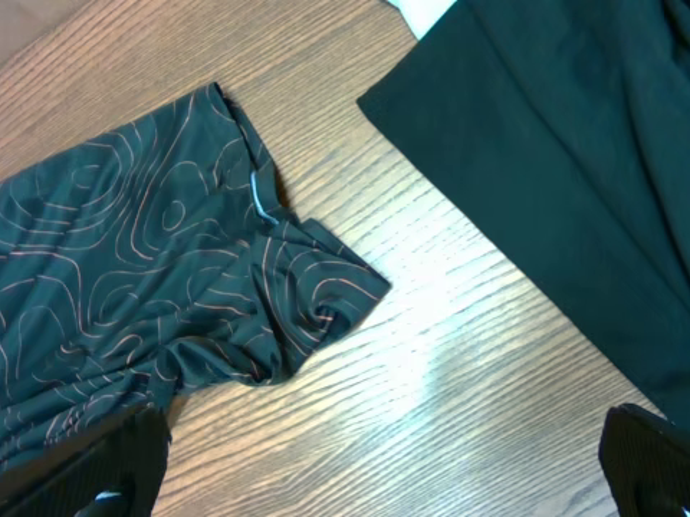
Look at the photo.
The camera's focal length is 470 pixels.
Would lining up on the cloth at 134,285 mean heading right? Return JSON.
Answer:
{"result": false}
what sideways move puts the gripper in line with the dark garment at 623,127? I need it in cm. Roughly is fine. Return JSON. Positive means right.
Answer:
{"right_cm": 15}
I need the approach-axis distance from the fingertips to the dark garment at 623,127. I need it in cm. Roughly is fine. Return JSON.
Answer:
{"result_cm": 23}
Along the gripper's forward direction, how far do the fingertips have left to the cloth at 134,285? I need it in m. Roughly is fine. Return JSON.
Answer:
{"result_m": 0.26}
